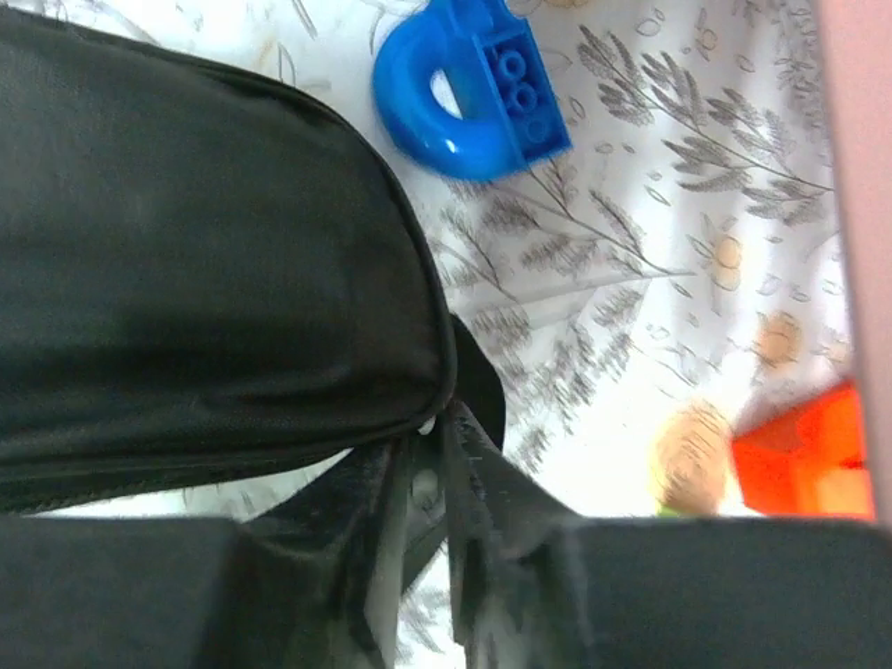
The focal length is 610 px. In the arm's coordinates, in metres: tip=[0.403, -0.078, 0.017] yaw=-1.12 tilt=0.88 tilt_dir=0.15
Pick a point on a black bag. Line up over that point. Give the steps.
Black bag: at (140, 314)
Spot straight below the gripper: (404, 406)
Gap right in the image ~ -0.063 m
Gap up in the image ~ 0.026 m
Image right, in the arm's axes = (cos(yaw), sin(yaw)) = (cos(-1.12), sin(-1.12)) = (0.436, -0.900)
Image up, in the arm's axes = (-sin(yaw), cos(yaw)) = (0.900, 0.436)
Move = gap right * image right + gap up * image up = -0.063 * (0.436, -0.900) + 0.026 * (0.900, 0.436) = (-0.004, 0.068) m
Goal = tip + move = (0.403, -0.078) + (-0.004, 0.068) = (0.399, -0.010) m
Length of the move = sqrt((-0.004)**2 + 0.068**2) = 0.068 m
Lined up to begin with (within 0.02 m)? 0.068 >= 0.02, so no
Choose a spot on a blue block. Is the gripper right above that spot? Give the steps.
Blue block: at (463, 38)
Spot straight below the gripper: (404, 406)
Gap right in the image ~ 0.009 m
Gap up in the image ~ 0.091 m
Image right, in the arm's axes = (cos(yaw), sin(yaw)) = (cos(-1.12), sin(-1.12)) = (0.436, -0.900)
Image up, in the arm's axes = (-sin(yaw), cos(yaw)) = (0.900, 0.436)
Move = gap right * image right + gap up * image up = 0.009 * (0.436, -0.900) + 0.091 * (0.900, 0.436) = (0.086, 0.032) m
Goal = tip + move = (0.403, -0.078) + (0.086, 0.032) = (0.489, -0.046) m
Length of the move = sqrt(0.086**2 + 0.032**2) = 0.092 m
Lined up (within 0.02 m)? 0.092 >= 0.02, so no
